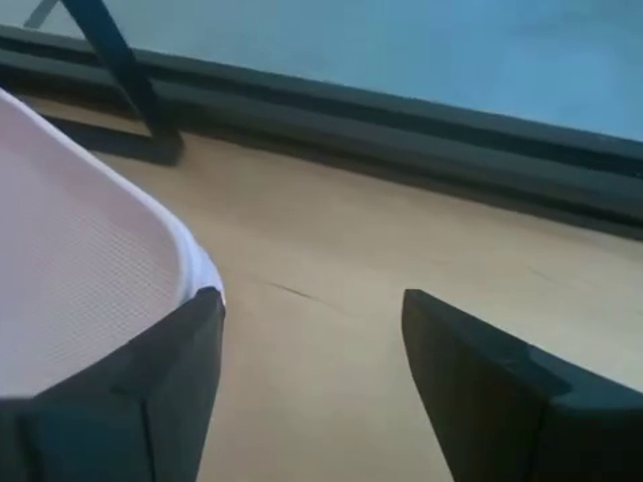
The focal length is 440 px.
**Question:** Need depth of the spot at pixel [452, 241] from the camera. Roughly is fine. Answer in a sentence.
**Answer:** In camera coordinates, the spot at pixel [452, 241] has a depth of 14 cm.

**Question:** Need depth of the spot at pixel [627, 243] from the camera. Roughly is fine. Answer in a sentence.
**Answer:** In camera coordinates, the spot at pixel [627, 243] has a depth of 14 cm.

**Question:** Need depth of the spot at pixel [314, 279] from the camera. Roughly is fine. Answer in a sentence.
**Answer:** In camera coordinates, the spot at pixel [314, 279] has a depth of 14 cm.

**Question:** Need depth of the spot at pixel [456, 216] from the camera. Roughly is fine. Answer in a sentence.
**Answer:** In camera coordinates, the spot at pixel [456, 216] has a depth of 15 cm.

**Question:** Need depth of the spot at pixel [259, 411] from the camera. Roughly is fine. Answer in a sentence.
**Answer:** In camera coordinates, the spot at pixel [259, 411] has a depth of 13 cm.

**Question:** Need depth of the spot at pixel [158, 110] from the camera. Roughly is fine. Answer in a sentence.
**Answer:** In camera coordinates, the spot at pixel [158, 110] has a depth of 16 cm.

